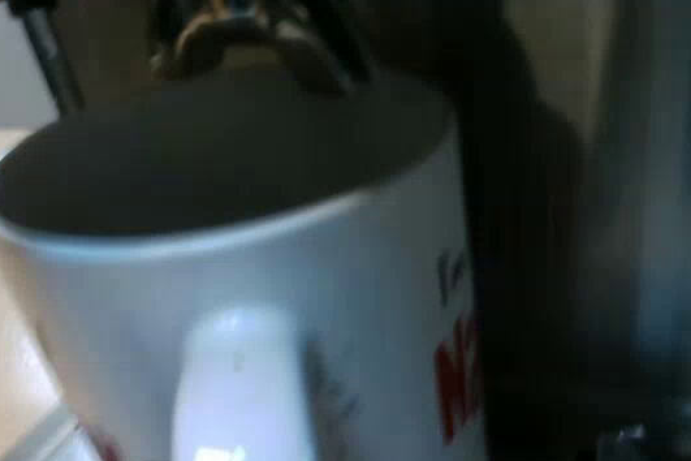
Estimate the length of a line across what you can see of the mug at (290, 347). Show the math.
True size ≈ 7.2 cm
Endpoints: (56, 374), (474, 327)
Apparent size = sqrt((474 - 56)^2 + (374 - 327)^2) = 421 px
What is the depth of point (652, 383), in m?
0.20
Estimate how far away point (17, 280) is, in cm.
11.8
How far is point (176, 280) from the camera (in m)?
0.11
